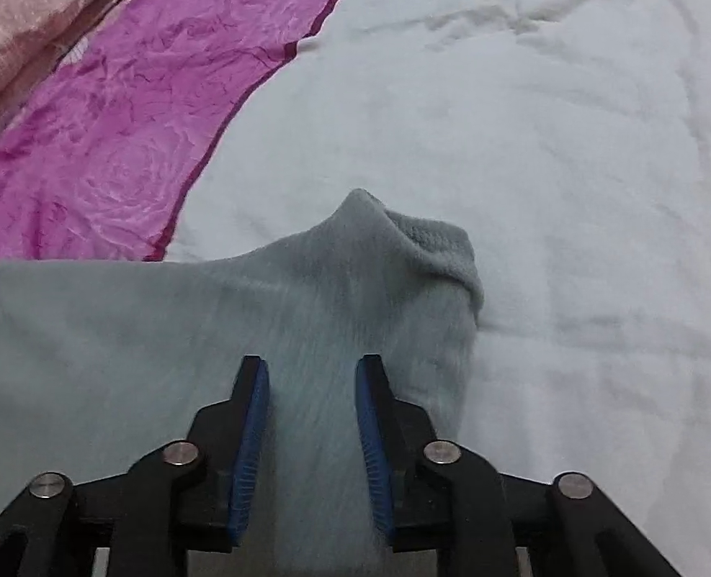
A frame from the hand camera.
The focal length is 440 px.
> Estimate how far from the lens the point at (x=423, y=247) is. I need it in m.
0.120
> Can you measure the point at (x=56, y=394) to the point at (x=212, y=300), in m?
0.082
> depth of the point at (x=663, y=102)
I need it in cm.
13.7
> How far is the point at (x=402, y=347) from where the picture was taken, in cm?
11.9
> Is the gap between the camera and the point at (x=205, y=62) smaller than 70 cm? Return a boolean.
true
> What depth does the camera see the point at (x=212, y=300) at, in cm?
14.6
